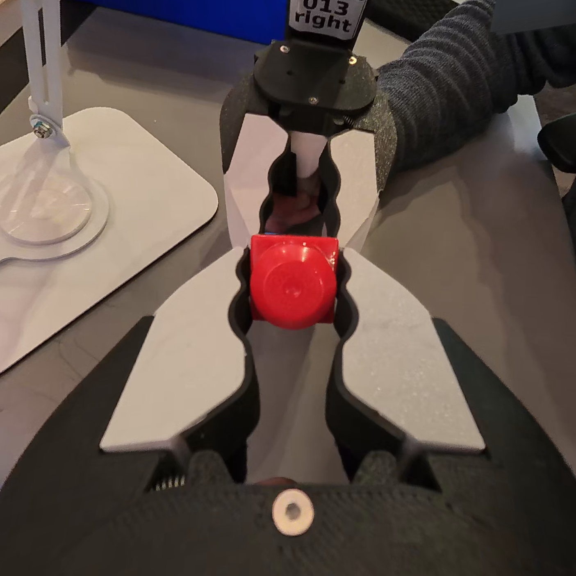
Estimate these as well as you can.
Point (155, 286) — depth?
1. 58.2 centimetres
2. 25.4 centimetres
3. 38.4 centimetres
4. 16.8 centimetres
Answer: 2
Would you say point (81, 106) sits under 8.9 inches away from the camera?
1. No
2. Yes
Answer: 1
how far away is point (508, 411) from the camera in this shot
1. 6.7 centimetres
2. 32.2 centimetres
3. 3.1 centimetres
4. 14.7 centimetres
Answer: 1
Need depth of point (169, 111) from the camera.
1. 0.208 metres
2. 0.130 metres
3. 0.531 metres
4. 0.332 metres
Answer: 4
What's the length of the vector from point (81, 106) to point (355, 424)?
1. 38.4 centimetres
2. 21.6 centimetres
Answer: 1
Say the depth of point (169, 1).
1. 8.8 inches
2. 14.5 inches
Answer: 2
